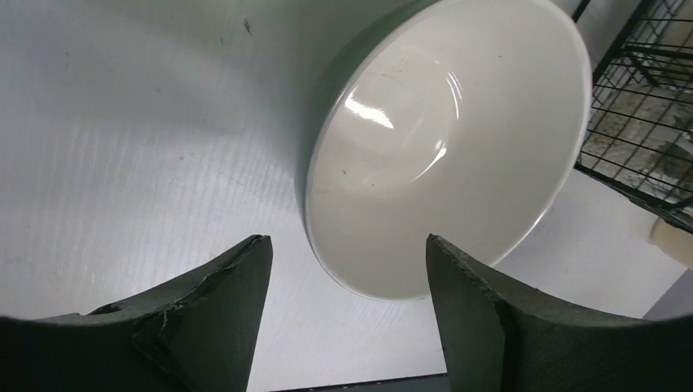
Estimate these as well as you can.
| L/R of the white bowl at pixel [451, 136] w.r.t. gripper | right |
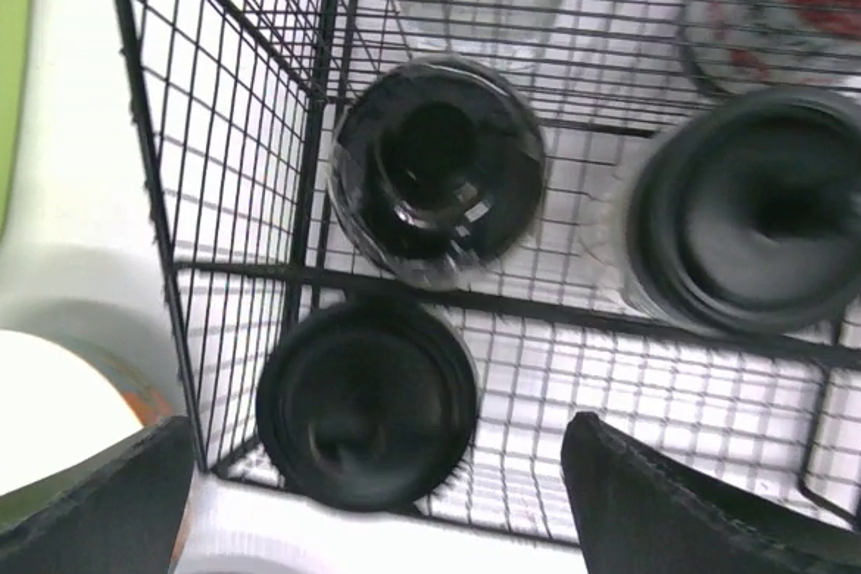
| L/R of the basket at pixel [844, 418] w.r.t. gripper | right |
